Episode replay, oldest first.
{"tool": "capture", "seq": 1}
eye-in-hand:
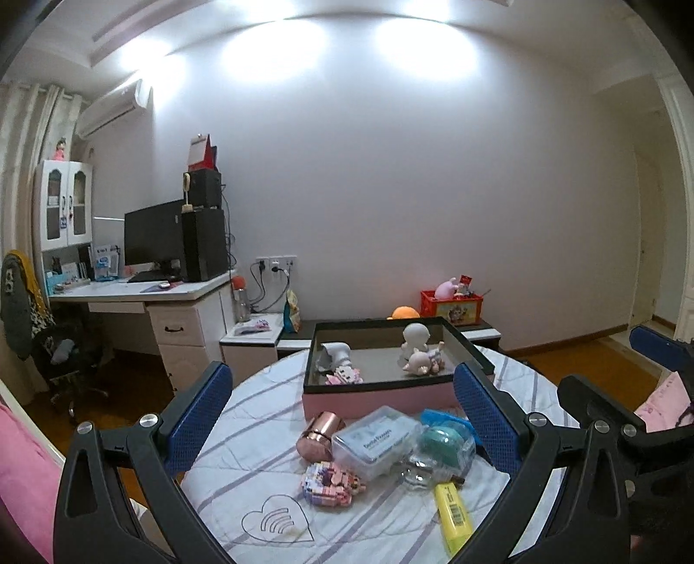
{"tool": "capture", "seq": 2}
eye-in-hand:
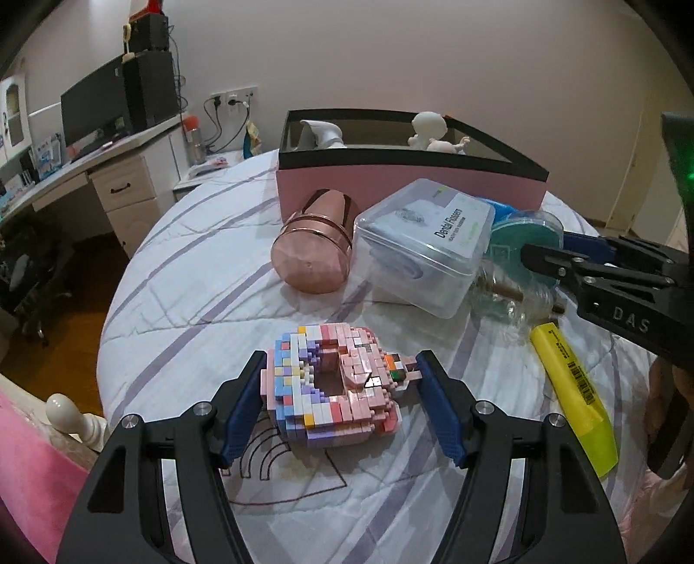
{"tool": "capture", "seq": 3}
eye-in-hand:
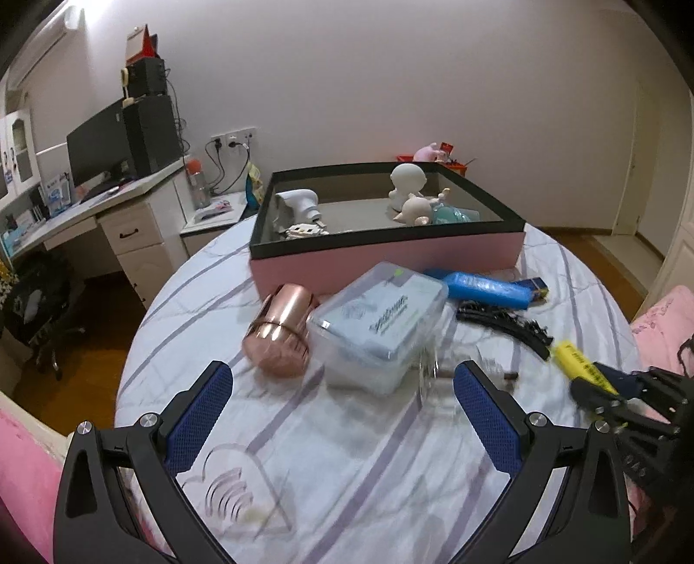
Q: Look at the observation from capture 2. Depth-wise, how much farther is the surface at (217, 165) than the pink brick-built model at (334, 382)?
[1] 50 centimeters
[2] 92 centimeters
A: 2
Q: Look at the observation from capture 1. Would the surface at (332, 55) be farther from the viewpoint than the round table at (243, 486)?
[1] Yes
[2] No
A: 1
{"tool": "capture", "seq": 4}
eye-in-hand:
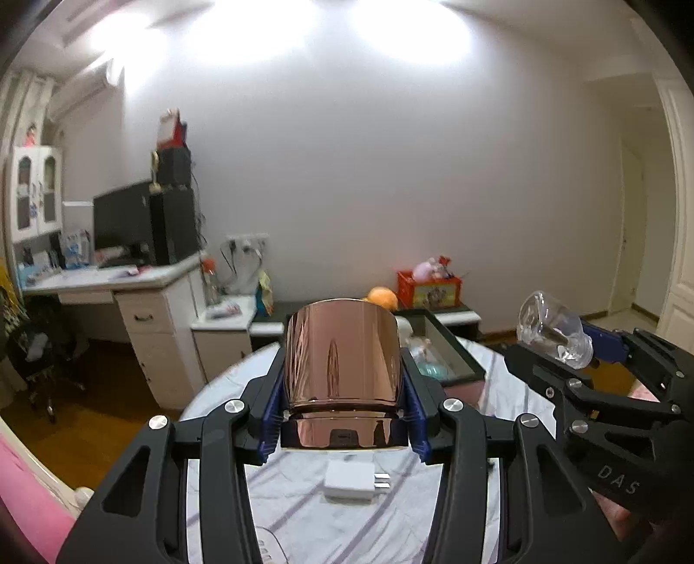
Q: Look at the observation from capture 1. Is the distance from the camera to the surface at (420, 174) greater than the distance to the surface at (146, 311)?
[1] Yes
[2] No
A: 1
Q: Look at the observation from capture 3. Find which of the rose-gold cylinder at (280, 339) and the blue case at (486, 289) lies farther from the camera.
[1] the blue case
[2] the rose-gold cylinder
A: 1
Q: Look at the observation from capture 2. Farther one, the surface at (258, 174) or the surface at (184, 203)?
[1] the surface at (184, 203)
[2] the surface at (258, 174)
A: 2
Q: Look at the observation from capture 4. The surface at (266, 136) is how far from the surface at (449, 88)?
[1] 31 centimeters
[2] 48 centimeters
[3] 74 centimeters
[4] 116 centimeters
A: 4
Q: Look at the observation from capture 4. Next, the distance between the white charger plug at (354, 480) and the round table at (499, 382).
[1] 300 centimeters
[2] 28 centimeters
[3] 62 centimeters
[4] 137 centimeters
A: 2
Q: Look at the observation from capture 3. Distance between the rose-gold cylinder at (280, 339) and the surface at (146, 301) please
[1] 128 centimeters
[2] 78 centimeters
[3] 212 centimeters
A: 1
